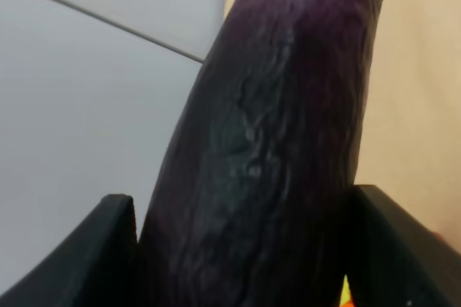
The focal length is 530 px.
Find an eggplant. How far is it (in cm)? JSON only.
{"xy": [284, 114], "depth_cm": 9.4}
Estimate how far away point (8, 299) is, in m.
0.073
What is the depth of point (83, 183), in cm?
40.2
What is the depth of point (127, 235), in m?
0.099
